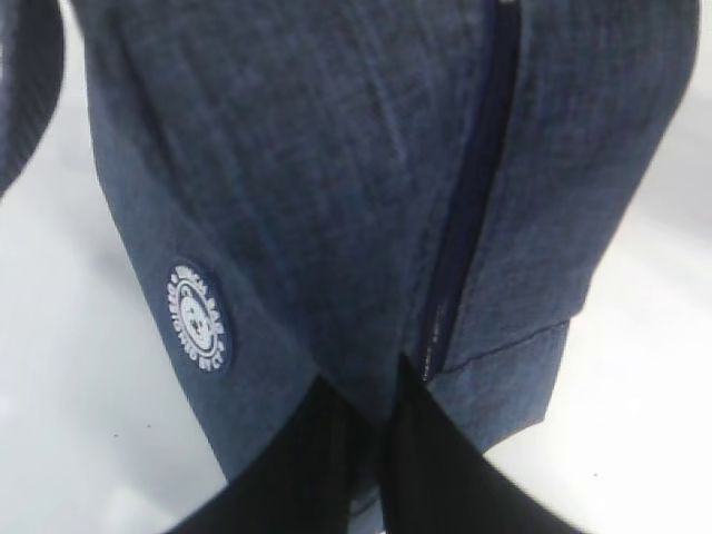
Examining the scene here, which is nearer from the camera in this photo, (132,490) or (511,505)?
(511,505)

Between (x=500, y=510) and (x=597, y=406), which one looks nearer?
(x=500, y=510)

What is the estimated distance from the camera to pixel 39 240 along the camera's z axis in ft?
0.89

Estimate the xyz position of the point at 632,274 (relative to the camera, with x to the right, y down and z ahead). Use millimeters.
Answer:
(149, 13, 298)

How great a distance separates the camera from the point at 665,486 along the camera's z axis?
0.23 m

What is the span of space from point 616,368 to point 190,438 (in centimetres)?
19.7

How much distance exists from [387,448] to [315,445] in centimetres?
1.2

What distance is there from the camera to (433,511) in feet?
0.21

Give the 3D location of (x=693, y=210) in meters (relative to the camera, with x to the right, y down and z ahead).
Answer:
(0.201, -0.023, 0.329)

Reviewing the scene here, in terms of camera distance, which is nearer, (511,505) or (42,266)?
(511,505)

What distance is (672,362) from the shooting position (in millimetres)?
269

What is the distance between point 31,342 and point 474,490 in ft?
0.77

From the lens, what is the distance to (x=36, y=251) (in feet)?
0.88

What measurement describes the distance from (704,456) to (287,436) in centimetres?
23.7

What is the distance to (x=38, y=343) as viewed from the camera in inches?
9.60

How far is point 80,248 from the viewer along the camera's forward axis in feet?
0.89

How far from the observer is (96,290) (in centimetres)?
26.1

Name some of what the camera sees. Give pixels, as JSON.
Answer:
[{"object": "round white badge", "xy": [201, 315]}, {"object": "zip", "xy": [473, 189]}]
